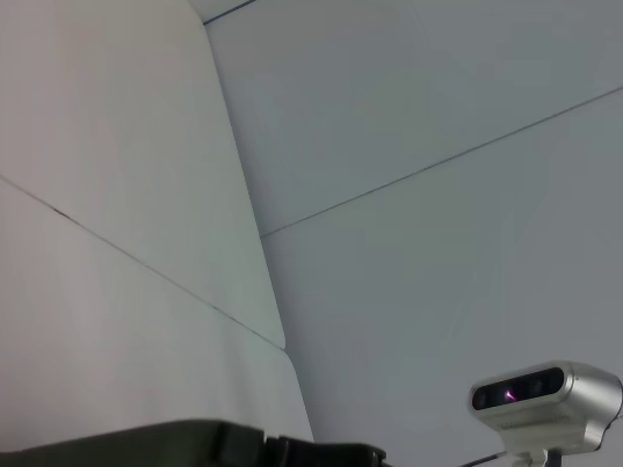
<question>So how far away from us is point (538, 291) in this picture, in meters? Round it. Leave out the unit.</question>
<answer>0.85</answer>
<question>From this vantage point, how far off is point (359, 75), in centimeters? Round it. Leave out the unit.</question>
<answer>102</answer>
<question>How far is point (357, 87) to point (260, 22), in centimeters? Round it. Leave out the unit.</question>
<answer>20</answer>
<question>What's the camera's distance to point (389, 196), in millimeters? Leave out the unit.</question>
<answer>954</answer>
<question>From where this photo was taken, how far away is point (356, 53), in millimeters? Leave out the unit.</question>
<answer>1031</answer>
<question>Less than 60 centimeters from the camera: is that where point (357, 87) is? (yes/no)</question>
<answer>No</answer>
